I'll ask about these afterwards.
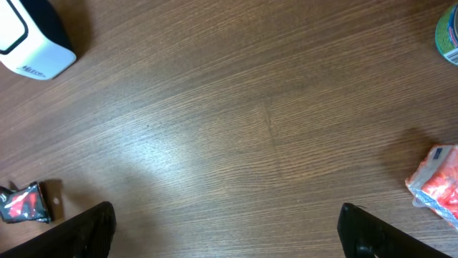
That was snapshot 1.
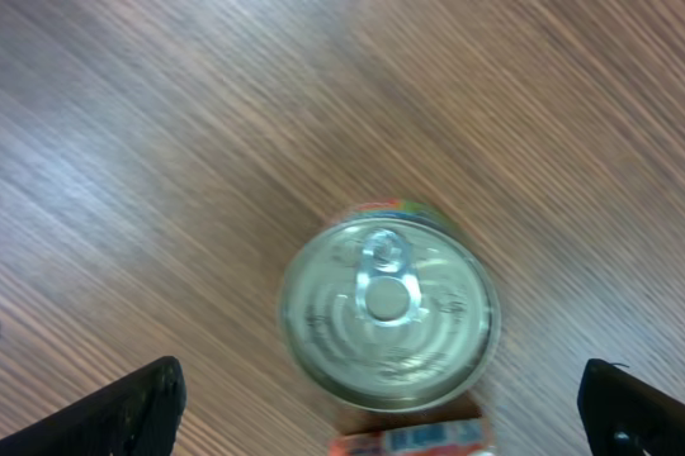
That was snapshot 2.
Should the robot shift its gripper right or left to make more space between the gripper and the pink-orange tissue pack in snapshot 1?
Left
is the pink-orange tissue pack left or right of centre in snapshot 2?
Right
